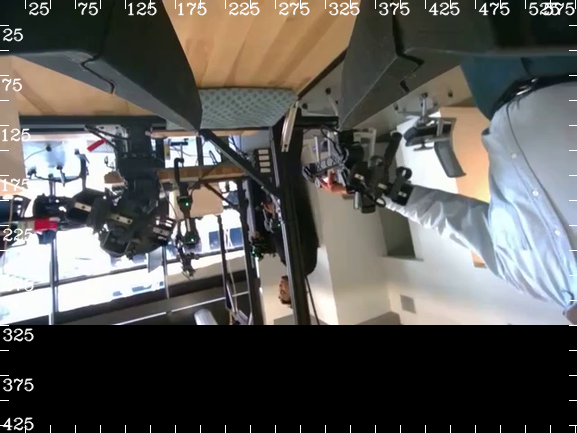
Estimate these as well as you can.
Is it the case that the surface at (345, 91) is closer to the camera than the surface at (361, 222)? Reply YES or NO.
YES
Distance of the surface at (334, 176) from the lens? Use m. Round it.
0.9 m
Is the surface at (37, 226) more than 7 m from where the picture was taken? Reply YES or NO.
NO
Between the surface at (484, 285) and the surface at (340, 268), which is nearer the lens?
The surface at (484, 285)
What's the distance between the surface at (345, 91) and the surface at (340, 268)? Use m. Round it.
4.8 m
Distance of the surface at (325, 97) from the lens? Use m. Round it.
0.8 m
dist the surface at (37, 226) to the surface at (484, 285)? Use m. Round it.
5.6 m
